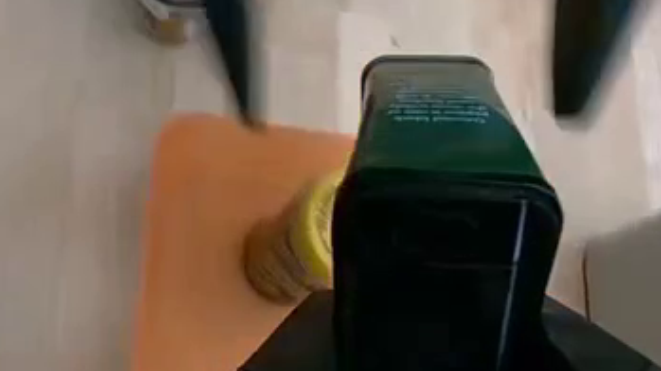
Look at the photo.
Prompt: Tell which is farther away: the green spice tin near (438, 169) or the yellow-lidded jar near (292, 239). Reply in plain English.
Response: The yellow-lidded jar is the farther one.

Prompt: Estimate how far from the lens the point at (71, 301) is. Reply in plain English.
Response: The point at (71, 301) sits about 295 millimetres away.

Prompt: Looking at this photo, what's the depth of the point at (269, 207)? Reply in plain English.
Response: The camera is 336 millimetres from the point at (269, 207).

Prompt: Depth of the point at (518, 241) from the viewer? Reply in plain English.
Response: About 79 millimetres.

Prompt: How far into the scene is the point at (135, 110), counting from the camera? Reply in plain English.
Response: Looks like 327 millimetres.

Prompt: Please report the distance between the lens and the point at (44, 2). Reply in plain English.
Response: It's roughly 325 millimetres from the lens.

